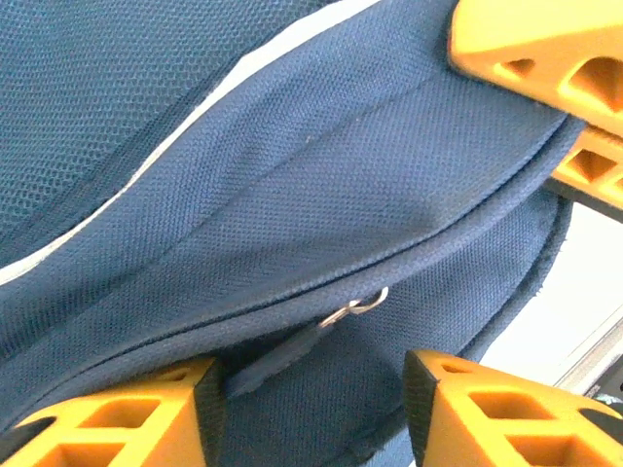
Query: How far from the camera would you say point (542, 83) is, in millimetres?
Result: 67 mm
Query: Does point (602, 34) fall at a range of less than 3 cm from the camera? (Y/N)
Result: N
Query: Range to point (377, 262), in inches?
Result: 3.0 in
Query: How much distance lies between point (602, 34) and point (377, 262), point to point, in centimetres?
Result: 5.0 cm
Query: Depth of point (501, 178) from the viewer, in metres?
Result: 0.076 m
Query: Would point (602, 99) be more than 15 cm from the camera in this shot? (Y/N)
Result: N
